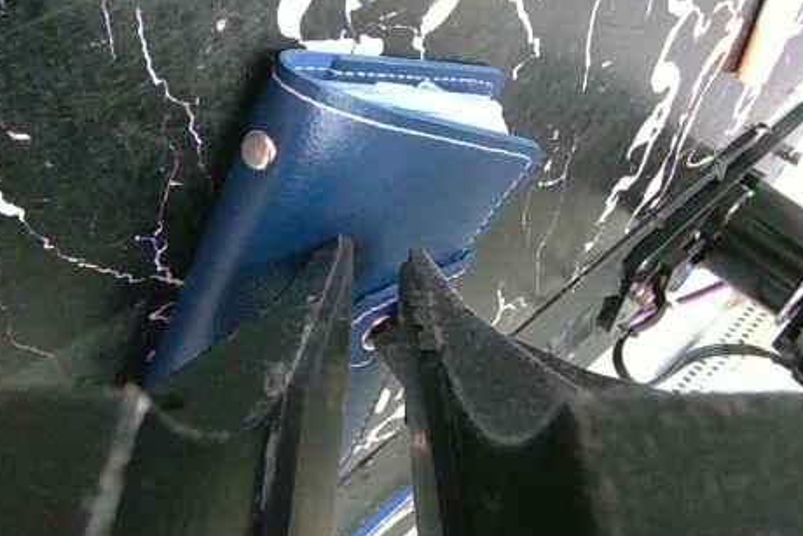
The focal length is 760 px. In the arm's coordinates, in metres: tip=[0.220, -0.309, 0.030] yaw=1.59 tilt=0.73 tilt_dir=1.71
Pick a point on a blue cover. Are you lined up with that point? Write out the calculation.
Blue cover: at (390, 177)
Going straight down, the gripper lands at: (363, 243)
Error right in the image: about 0.007 m
Error up in the image: about 0.015 m
Image right, in the arm's axes = (cos(yaw), sin(yaw)) = (cos(1.59), sin(1.59)) = (-0.019, 1.000)
Image up, in the arm's axes = (-sin(yaw), cos(yaw)) = (-1.000, -0.019)
Move = error right * image right + error up * image up = 0.007 * (-0.019, 1.000) + 0.015 * (-1.000, -0.019) = (-0.015, 0.007) m
Target = tip + move = (0.220, -0.309) + (-0.015, 0.007) = (0.205, -0.302) m
Distance to move = sqrt((-0.015)^2 + 0.007^2) = 0.017 m
Lined up (within 0.02 m)? 0.017 < 0.02, so yes
